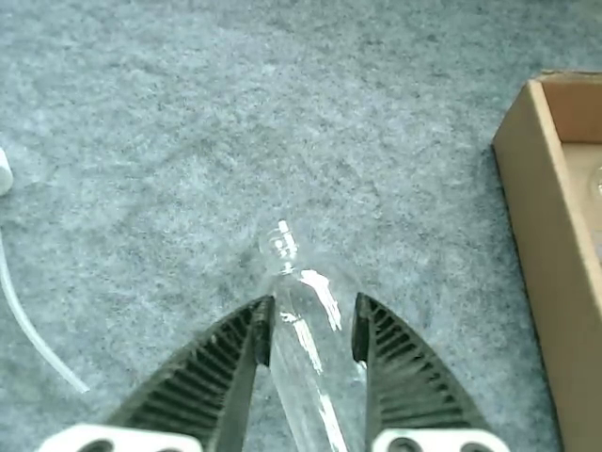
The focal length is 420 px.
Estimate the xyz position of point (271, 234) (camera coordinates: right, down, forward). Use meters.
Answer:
(-0.018, 0.003, 0.188)

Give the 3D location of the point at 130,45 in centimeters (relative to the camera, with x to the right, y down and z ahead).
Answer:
(-9.9, -9.9, 23.3)

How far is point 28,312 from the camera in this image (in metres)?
0.169

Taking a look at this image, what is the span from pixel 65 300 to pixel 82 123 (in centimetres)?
9.0

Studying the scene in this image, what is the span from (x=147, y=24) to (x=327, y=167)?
136mm

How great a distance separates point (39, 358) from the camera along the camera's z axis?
16.2cm

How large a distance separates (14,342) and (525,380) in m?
0.198

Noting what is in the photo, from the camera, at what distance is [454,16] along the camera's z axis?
0.252m

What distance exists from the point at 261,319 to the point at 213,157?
11.0cm

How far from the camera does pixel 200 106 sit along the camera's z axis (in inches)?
8.52

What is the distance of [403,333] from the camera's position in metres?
0.105

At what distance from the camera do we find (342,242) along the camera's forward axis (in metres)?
0.187

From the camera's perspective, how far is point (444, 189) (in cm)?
20.1

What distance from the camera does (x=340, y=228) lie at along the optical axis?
7.49 inches

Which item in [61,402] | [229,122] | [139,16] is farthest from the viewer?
[139,16]

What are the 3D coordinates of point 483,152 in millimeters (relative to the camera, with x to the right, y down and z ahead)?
(85, -37, 211)

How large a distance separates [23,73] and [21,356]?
0.486 ft

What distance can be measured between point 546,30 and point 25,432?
322 mm

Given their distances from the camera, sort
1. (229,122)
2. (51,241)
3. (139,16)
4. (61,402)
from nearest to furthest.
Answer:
(61,402), (51,241), (229,122), (139,16)

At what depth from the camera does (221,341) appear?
106 millimetres

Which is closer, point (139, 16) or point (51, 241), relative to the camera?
point (51, 241)

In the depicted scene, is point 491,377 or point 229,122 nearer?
point 491,377

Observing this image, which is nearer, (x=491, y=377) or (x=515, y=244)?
(x=491, y=377)
